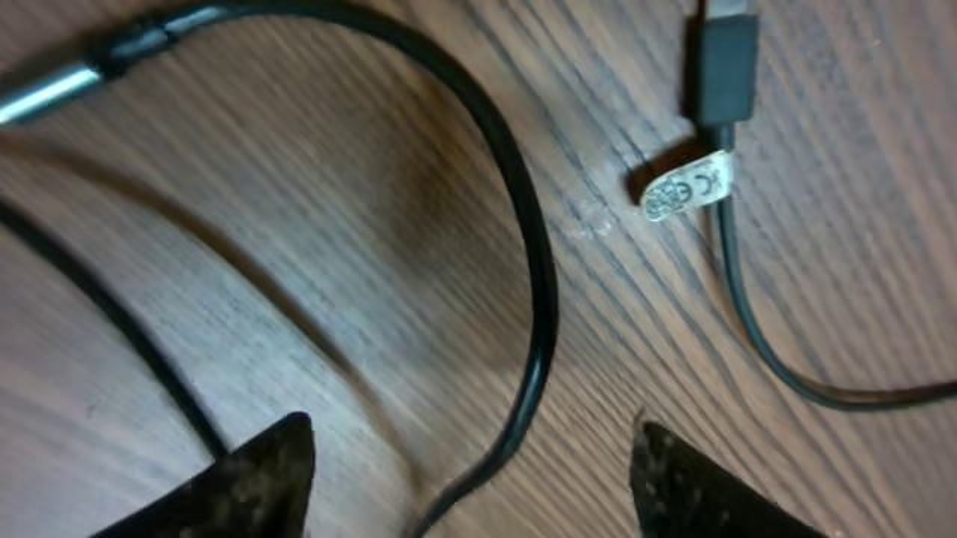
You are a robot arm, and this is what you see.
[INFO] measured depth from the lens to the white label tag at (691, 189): 0.111 m
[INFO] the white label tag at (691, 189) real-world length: 0.021 m
